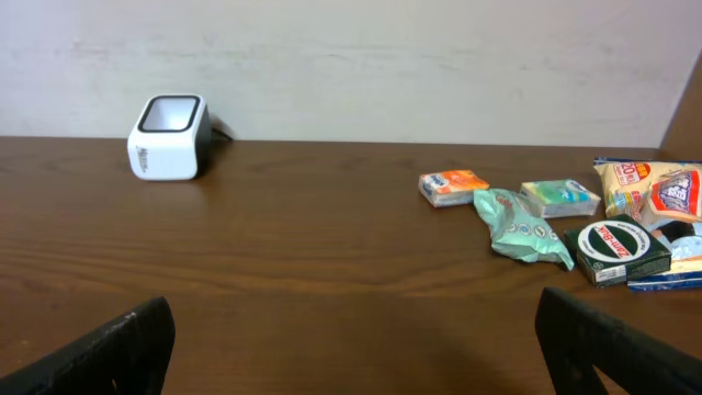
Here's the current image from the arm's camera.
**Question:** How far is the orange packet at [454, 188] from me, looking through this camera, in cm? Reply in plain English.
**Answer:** From the viewpoint of this photo, the orange packet at [454, 188] is 44.2 centimeters away.

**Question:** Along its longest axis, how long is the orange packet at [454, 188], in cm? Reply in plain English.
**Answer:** Measured along its longest side, the orange packet at [454, 188] is about 8.4 centimeters.

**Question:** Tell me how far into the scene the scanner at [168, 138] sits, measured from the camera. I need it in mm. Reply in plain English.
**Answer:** From where the picture was taken, the scanner at [168, 138] is about 449 millimeters away.

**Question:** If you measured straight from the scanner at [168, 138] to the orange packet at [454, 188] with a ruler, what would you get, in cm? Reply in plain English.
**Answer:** The Euclidean distance from the scanner at [168, 138] to the orange packet at [454, 188] measures 36.5 centimeters.

